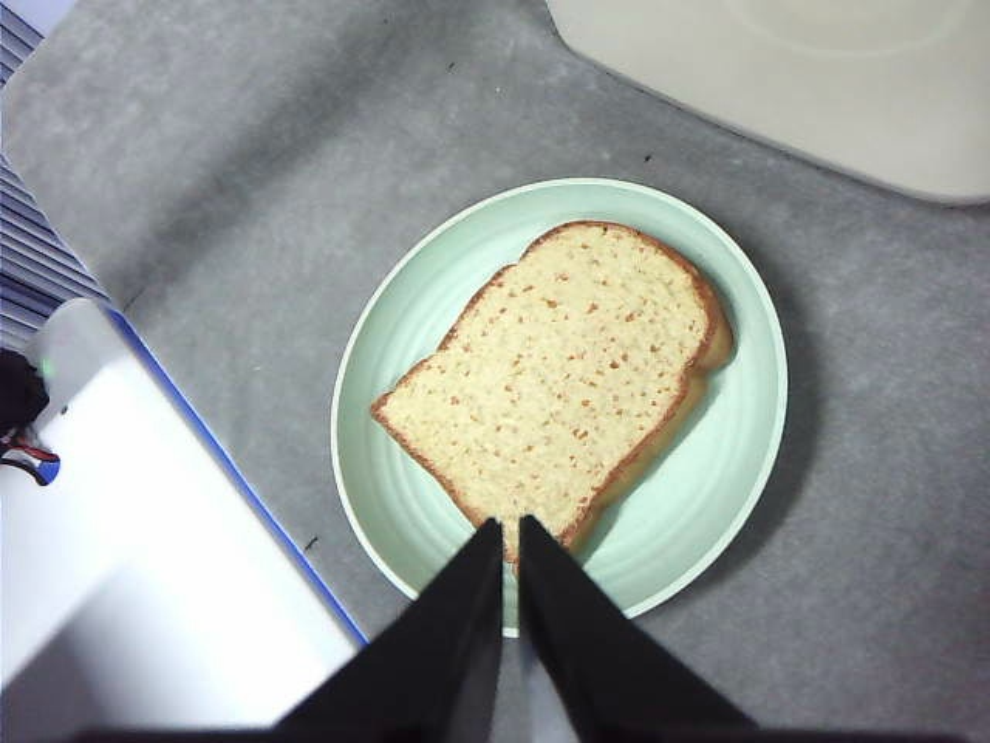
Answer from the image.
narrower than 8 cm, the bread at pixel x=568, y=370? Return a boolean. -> false
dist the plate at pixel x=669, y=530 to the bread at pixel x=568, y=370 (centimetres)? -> 7.5 cm
